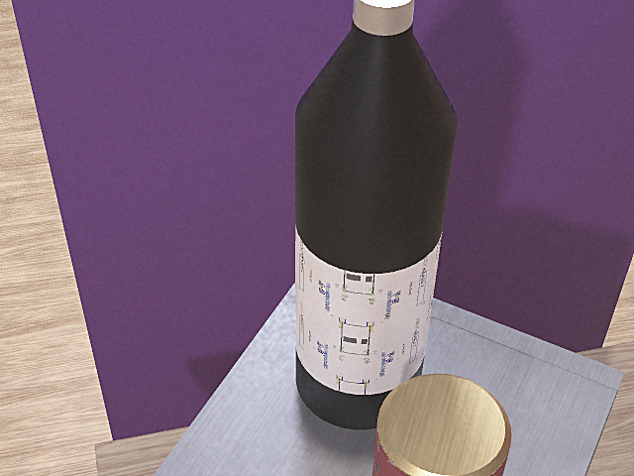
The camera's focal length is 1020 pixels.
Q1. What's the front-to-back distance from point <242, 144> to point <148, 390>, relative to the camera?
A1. Approx. 27.4 cm.

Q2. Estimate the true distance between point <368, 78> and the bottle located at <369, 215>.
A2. Approx. 7.6 cm.

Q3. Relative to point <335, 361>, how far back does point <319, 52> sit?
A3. Approx. 45.3 cm.

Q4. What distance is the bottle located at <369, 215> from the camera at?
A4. Approx. 54.3 cm.

